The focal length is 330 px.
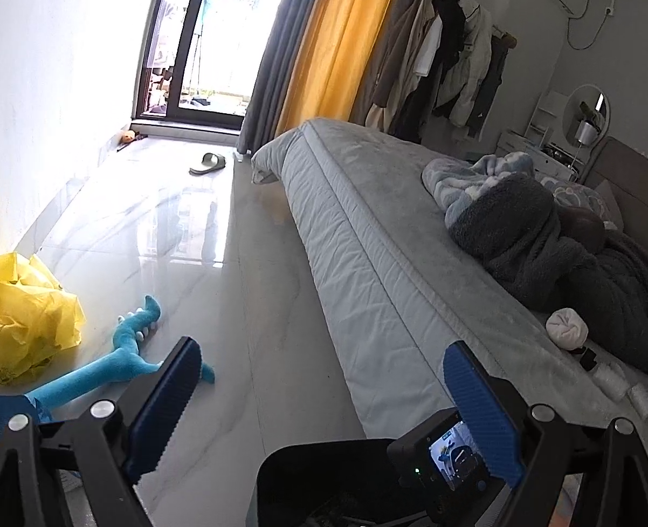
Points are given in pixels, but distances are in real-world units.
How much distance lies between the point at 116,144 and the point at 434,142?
2.08 metres

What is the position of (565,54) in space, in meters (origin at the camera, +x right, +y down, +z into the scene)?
(2.092, -1.761, 1.837)

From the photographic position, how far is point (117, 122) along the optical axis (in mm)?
1436

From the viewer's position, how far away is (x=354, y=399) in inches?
21.04

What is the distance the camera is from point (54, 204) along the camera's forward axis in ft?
2.84

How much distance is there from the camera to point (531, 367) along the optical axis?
0.33 metres

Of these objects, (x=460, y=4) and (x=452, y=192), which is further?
(x=460, y=4)

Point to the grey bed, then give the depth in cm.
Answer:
[377,245], 57.2 cm

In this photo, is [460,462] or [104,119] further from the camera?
[104,119]

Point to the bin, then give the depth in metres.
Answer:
[269,515], 0.292 metres

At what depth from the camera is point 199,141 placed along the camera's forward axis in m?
1.84

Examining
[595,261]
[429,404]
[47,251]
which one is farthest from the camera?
[47,251]

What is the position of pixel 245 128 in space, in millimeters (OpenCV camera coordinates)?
(-445, -765, 1734)

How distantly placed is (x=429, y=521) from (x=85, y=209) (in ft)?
4.39

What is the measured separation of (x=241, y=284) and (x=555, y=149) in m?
2.50

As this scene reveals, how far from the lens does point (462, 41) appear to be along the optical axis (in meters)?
1.52

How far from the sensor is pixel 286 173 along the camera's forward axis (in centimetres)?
109.2

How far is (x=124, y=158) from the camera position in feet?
4.61

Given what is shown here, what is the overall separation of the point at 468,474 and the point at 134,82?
88.27 inches
